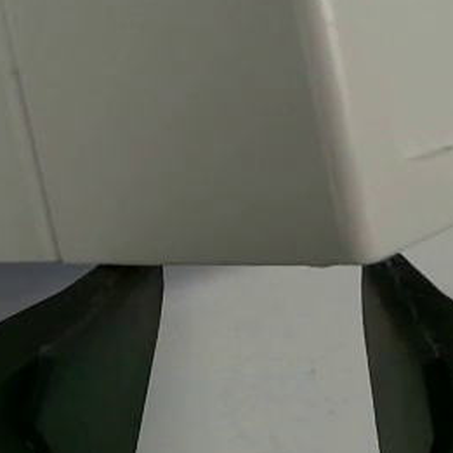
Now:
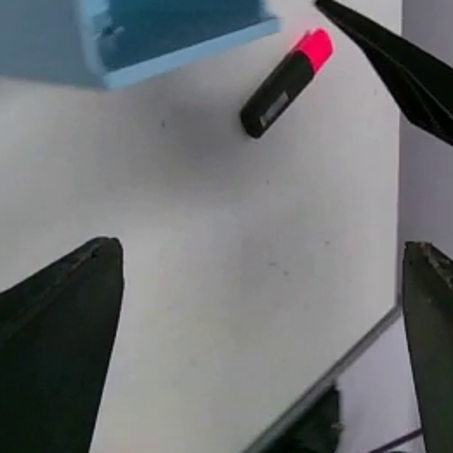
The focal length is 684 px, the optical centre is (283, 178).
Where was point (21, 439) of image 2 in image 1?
on the gripper
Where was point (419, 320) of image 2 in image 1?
on the gripper
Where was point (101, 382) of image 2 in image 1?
on the gripper
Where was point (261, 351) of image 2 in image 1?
out of view
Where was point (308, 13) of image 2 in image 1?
out of view
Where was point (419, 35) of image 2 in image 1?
out of view
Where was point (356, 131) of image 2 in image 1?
out of view
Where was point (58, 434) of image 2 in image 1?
on the gripper
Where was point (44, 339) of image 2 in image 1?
on the gripper
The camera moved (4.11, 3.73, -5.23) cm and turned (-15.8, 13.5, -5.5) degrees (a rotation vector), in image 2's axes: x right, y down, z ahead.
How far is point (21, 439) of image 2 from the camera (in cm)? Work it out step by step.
In image 1: it moves with the camera, so can't triangulate
Depth ≈ 9.4 cm
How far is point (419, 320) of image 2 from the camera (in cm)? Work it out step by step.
In image 1: it moves with the camera, so can't triangulate
Depth ≈ 12.8 cm
